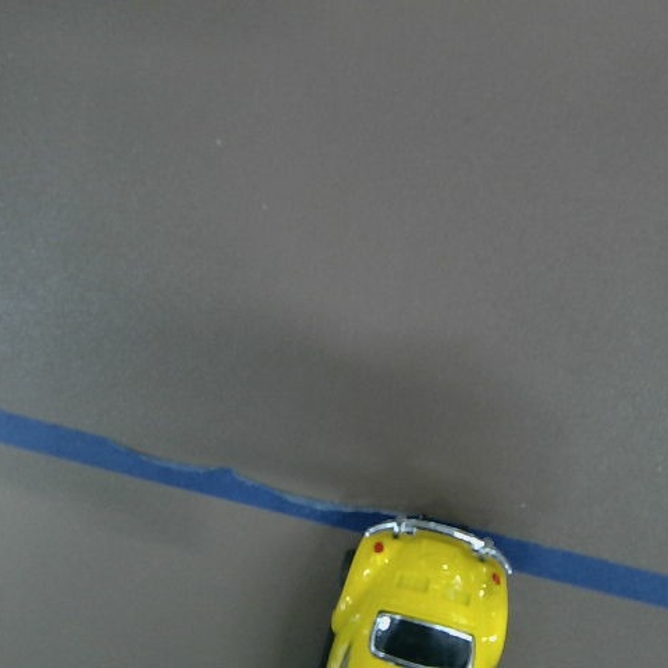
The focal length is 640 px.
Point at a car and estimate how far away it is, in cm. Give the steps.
Pixel: (423, 601)
Endpoints: (340, 592), (507, 592)
Apparent size = 507 - 340 = 167 px
Real size ~ 4.5 cm
Depth = focal length * real size / apparent size = 640 * 4.5 / 167 = 17.2 cm
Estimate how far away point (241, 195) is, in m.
0.193
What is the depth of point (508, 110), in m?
0.186
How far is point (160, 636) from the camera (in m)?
0.209
